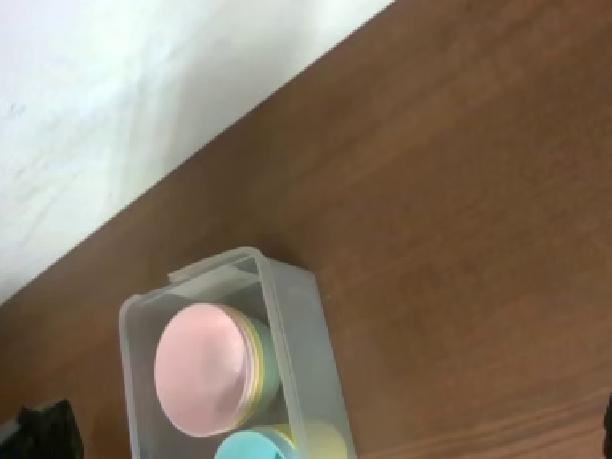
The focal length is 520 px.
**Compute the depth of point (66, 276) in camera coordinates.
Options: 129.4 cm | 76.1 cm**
76.1 cm

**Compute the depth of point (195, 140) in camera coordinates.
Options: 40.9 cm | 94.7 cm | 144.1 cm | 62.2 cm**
62.2 cm

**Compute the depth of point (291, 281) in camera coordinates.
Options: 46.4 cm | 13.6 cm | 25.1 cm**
46.4 cm

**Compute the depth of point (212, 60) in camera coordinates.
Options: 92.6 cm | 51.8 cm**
51.8 cm

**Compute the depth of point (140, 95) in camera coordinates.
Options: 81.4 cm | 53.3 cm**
53.3 cm

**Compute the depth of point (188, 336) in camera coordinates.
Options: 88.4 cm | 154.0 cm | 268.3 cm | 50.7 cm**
50.7 cm

